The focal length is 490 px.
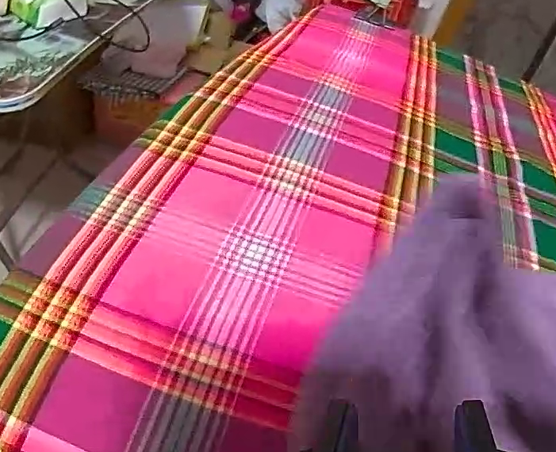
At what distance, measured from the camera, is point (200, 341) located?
0.199 m

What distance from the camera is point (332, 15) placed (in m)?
0.528

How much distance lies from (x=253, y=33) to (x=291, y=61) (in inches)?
44.37

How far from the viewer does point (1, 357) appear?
17.5 cm

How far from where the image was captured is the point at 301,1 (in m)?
1.355

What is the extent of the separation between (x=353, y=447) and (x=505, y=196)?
0.272 m

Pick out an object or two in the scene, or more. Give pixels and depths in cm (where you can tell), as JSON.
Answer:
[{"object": "pink-and-green plaid bedspread", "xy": [193, 250], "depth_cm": 23.4}, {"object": "fuzzy lilac-purple garment", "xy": [518, 314]}]

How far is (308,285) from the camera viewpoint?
23.1 centimetres

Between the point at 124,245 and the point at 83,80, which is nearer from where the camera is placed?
the point at 124,245

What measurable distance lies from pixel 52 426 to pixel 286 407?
0.094 m

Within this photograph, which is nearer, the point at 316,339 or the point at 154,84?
the point at 316,339

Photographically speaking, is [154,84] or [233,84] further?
[154,84]

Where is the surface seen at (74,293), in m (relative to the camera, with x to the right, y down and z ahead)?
(-0.093, 0.026, 0.204)

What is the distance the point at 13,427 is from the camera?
155mm

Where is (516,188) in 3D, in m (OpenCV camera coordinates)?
(0.175, -0.032, 0.332)

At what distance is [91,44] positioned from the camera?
65.1 centimetres

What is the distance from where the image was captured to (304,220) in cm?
26.3

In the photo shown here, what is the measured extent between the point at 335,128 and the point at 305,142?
1.31 inches
